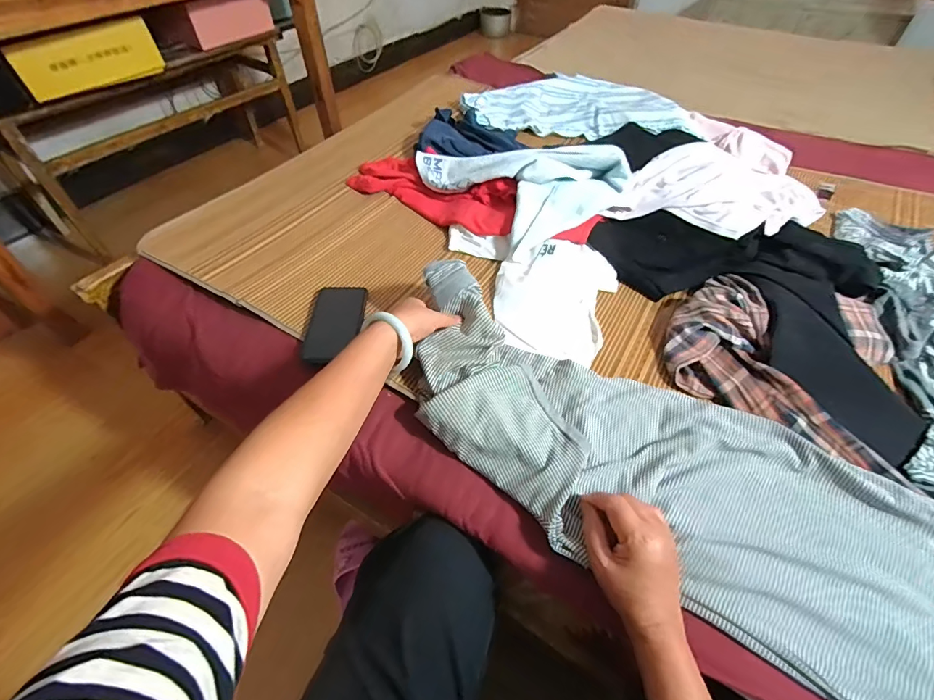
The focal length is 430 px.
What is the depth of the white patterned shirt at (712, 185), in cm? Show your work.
Edge pixels: (632, 179), (825, 212)
True size ~ 35.2 cm
Size in the image = sqrt((825 - 632)**2 + (212 - 179)**2) = 196 px
Depth = focal length * true size / size in the image = 430 * 35.2 / 196 = 77.2 cm
